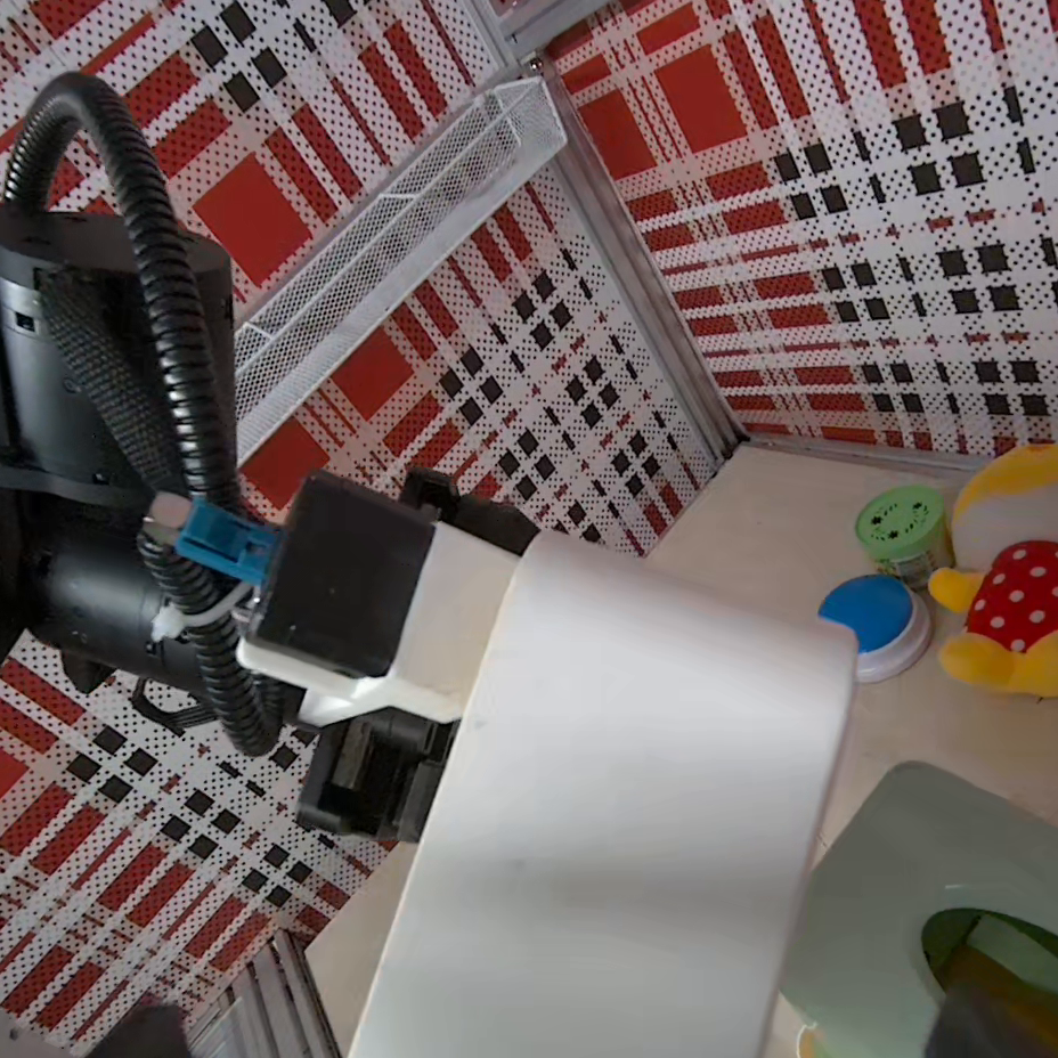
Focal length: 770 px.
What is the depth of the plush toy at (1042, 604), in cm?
51.8
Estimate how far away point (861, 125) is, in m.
0.552
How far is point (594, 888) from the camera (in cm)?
12.7
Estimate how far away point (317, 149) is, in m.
0.661
